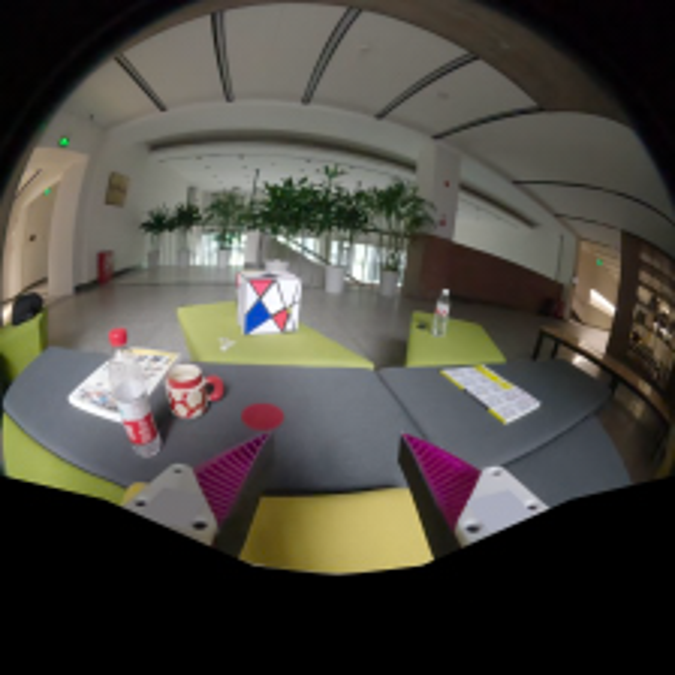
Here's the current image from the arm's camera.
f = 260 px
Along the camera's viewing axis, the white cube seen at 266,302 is 908 mm out.
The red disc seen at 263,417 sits 519 mm from the camera.
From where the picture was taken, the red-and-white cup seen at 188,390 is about 444 mm away.
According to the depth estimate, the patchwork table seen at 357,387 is 698 mm from the camera.
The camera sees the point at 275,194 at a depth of 3121 mm.
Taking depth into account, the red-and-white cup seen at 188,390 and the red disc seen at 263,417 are 167 mm apart.
